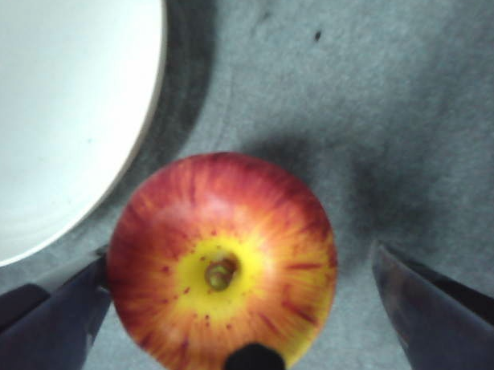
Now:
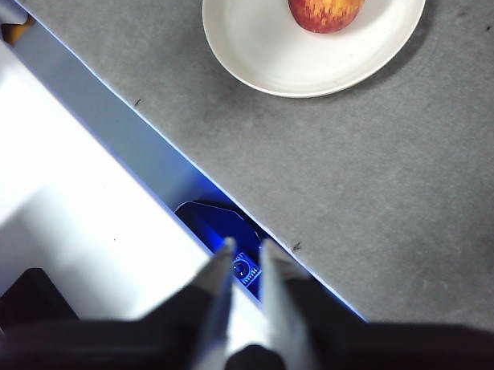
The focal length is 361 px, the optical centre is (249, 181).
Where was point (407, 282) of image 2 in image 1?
out of view
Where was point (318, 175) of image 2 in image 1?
out of view
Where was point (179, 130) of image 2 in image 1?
out of view
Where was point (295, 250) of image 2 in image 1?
out of view
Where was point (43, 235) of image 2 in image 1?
out of view
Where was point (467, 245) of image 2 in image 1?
out of view
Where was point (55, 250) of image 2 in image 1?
out of view
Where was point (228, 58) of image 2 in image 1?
out of view
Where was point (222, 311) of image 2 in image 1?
on the gripper
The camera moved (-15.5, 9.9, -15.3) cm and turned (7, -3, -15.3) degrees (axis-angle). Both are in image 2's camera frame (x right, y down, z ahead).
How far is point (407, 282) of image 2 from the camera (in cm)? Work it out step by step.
Match in image 1: out of view, so can't triangulate
Depth by eye ~ 28.5 cm
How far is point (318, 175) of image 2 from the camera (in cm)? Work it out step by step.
Match in image 1: out of view, so can't triangulate
Depth by eye ~ 31.9 cm
